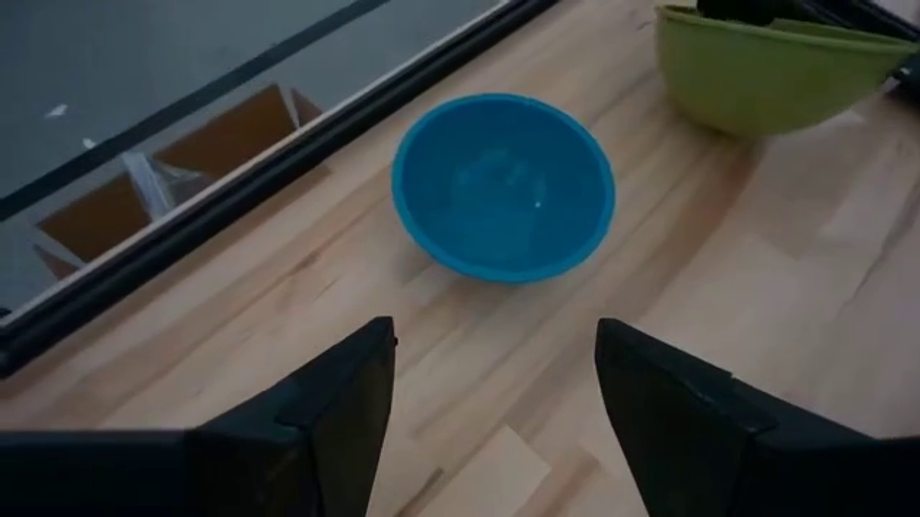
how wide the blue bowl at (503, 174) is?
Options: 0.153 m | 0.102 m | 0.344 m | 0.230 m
0.153 m
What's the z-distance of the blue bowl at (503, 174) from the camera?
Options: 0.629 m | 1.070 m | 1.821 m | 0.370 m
0.370 m
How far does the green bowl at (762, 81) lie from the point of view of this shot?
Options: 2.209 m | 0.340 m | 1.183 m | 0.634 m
0.340 m
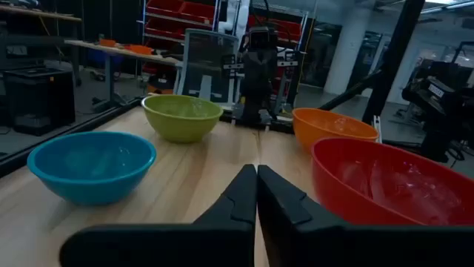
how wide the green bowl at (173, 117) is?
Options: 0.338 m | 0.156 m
0.156 m
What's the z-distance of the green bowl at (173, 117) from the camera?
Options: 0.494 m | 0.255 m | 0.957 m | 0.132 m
0.494 m
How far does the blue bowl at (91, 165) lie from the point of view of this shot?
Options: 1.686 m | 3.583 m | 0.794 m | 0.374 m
0.374 m
